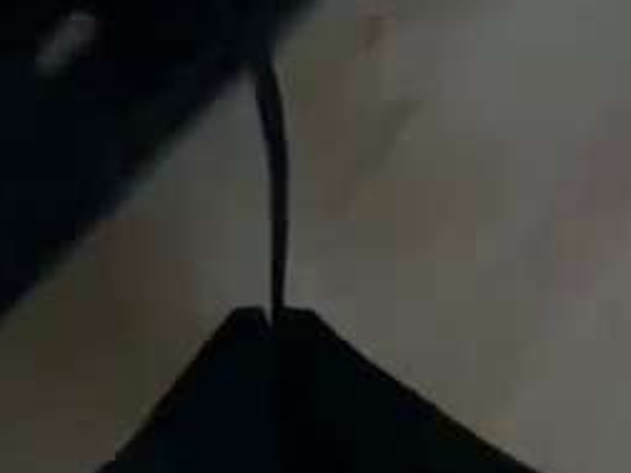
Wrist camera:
How far is pixel (176, 244) from where the picture was taken?
13.6 centimeters
Estimate how far from the lens the slotted black duct at (21, 66) is.
11.1 centimeters
What depth does the camera see pixel (464, 206) at?
15.2 centimeters
Which is the more distant of pixel (386, 401) and the ziptie at (279, 193)?
the ziptie at (279, 193)
Taking depth into account, what's the distance between the slotted black duct at (21, 66) and the ziptie at (279, 193)?
5.1 centimeters
How far is pixel (36, 416) from where the picture was taken?
12.8 centimeters
Tell me the distance from the viewpoint to pixel (301, 276).
14.3 centimeters
Can you tell how far pixel (113, 324) is from the camera?
13.2 centimeters
